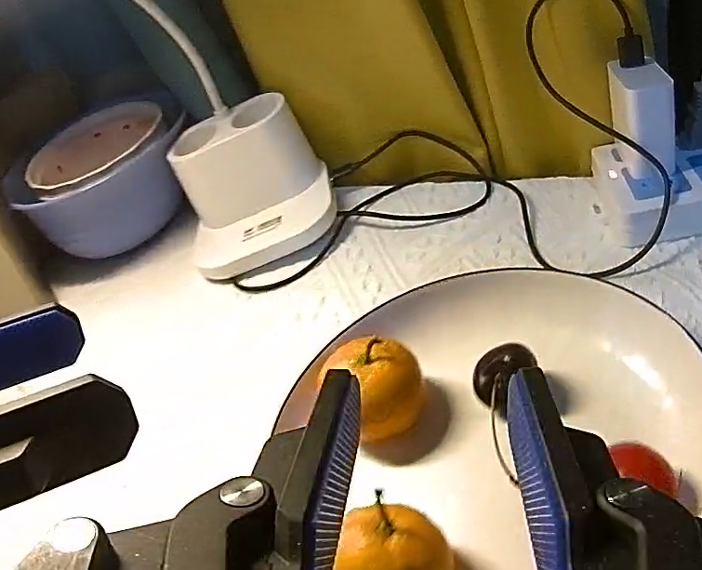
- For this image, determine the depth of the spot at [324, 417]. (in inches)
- 4.1 in.
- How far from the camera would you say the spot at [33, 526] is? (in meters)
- 0.255 m.
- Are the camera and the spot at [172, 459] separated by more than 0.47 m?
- No.
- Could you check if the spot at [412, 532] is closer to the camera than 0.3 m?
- Yes.
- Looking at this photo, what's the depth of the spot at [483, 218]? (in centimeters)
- 34.5 cm.
